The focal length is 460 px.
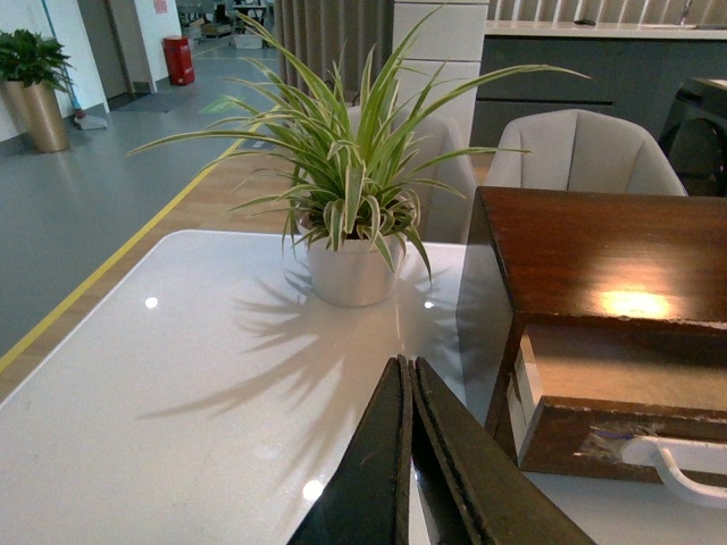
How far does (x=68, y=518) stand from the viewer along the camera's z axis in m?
0.401

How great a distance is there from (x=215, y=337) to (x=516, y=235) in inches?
15.83

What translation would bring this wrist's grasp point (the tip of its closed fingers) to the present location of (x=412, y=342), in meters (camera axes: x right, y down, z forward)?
(0.058, 0.064, 0.506)

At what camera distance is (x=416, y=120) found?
54.7cm

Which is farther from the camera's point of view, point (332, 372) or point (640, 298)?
point (332, 372)

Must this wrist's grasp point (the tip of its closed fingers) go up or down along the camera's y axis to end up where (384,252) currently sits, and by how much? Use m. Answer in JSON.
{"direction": "up", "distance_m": 0.052}

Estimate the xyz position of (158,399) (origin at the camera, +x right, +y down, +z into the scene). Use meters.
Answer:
(-0.234, 0.138, 0.516)

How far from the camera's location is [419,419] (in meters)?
0.079

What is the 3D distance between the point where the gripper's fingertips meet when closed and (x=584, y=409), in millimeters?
246

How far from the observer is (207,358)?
22.60 inches

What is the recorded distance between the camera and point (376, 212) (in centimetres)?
46.5

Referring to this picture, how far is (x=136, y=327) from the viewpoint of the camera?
622mm

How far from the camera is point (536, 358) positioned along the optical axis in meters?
0.411

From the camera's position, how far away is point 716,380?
38.9 centimetres

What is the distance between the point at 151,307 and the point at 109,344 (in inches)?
3.35

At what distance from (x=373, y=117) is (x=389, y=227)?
0.142 meters

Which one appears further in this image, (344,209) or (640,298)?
(344,209)

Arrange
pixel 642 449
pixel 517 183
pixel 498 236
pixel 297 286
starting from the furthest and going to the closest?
pixel 517 183, pixel 297 286, pixel 498 236, pixel 642 449

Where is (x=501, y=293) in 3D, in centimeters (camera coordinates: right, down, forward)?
(11.8, 1.2, 38.6)

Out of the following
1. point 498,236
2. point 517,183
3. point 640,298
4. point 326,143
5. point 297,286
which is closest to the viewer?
point 640,298

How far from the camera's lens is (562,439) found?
31.5cm

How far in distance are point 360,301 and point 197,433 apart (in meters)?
0.281

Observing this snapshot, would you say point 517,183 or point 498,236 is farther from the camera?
point 517,183

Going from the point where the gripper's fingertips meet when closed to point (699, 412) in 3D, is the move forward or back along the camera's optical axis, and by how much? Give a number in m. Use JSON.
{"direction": "forward", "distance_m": 0.193}

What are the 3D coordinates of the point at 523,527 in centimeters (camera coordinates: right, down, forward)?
(2.0, 3.1, 5.6)

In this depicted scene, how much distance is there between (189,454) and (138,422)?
79 millimetres

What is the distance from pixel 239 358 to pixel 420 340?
23.9cm
